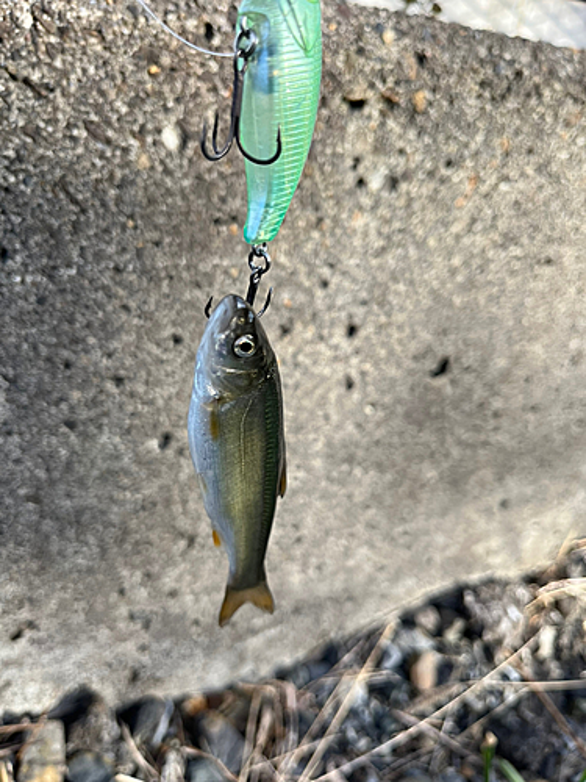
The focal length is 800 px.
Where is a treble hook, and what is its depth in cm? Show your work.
Pixel: (238, 108)
Edges: (227, 154), (244, 30)
Apparent size = √((244 − 227)² + (154 − 30)²) = 125 px
Real size ≈ 2.5 cm
Distance = focal length × real size ÷ apparent size = 800 × 2.5 ÷ 125 = 16.0 cm
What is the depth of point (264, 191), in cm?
17.3
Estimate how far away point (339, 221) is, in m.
0.235
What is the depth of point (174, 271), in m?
0.224
